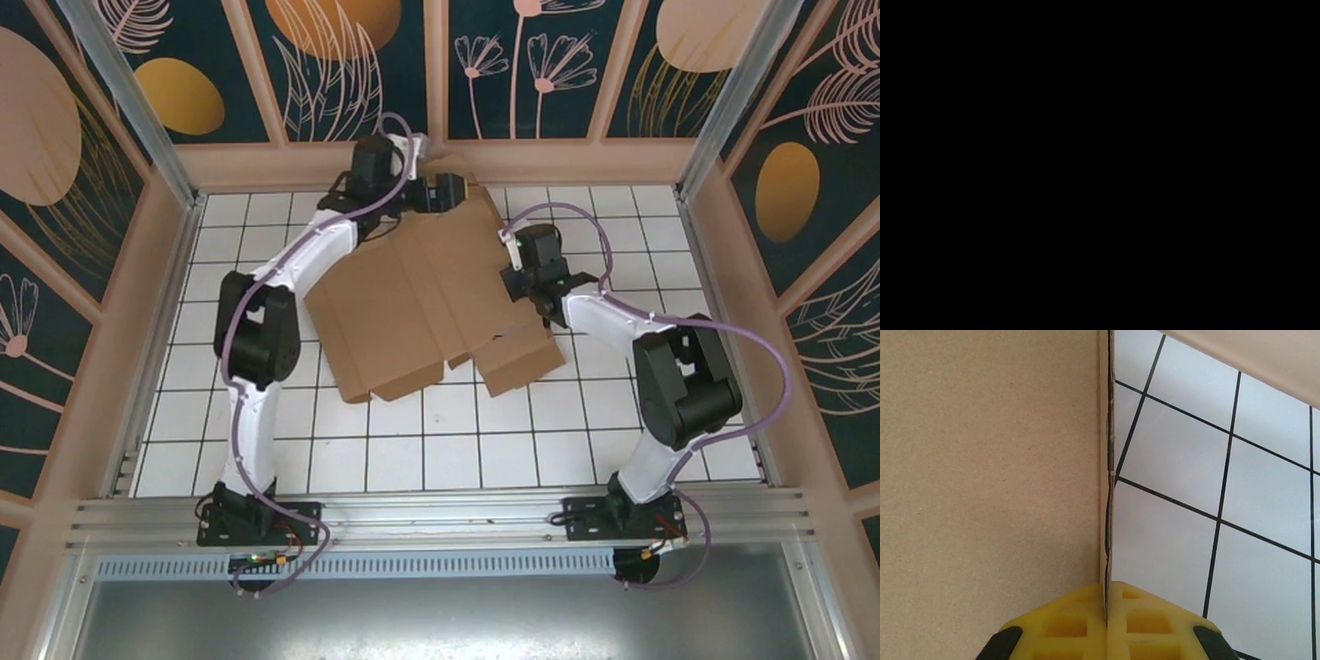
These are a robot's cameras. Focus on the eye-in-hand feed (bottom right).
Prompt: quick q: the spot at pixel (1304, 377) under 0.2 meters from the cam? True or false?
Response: false

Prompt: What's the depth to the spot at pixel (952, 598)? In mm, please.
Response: Close to 157 millimeters.

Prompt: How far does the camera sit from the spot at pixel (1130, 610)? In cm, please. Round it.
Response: Maybe 7 centimeters.

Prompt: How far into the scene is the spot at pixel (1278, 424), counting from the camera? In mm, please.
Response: The camera is 305 millimeters from the spot at pixel (1278, 424).

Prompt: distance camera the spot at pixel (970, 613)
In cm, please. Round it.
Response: It's 15 centimeters away.

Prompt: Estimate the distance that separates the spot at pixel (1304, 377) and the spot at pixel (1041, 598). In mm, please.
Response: It's about 391 millimeters.

